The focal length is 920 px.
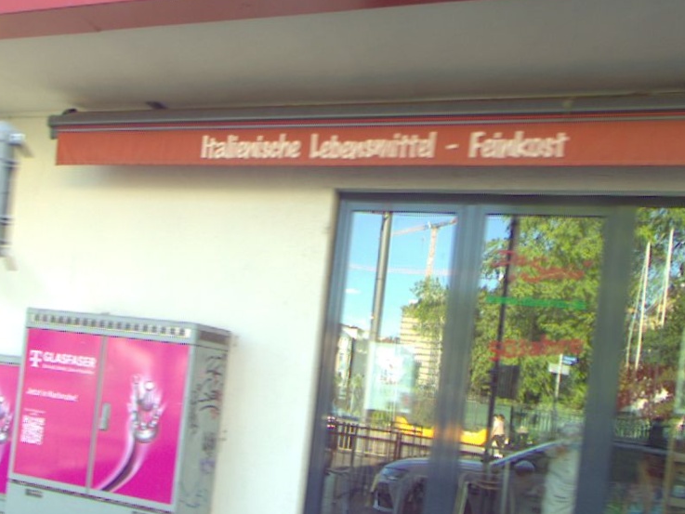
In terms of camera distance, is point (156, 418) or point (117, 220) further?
point (117, 220)

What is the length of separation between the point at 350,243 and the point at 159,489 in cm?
202

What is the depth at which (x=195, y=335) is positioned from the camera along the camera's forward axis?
5.83 m

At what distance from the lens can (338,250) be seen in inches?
243

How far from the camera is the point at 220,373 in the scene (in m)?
6.22

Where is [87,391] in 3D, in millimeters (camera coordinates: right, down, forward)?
(-1735, 870, 6055)

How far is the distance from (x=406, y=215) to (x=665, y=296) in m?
9.87

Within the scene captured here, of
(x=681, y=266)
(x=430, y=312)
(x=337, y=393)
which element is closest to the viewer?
(x=337, y=393)

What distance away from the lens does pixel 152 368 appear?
5918 millimetres

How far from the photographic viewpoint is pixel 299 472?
6.00m

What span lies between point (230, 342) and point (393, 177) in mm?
1508

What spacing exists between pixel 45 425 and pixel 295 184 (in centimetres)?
236

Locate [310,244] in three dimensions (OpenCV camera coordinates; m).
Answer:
(-0.22, -0.07, 6.23)

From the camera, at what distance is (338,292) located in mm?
6197

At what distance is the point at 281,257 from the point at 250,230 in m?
0.29

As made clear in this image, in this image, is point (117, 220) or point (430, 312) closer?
point (117, 220)

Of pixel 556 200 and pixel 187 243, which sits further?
pixel 187 243

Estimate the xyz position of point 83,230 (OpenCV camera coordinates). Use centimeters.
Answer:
(-199, -20, 692)

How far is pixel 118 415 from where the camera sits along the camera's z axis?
593 centimetres

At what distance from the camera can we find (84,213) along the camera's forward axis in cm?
690

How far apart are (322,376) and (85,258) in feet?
6.95

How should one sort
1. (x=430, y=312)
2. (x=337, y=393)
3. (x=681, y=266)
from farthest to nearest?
(x=430, y=312) → (x=681, y=266) → (x=337, y=393)

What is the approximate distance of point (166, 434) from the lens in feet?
19.0
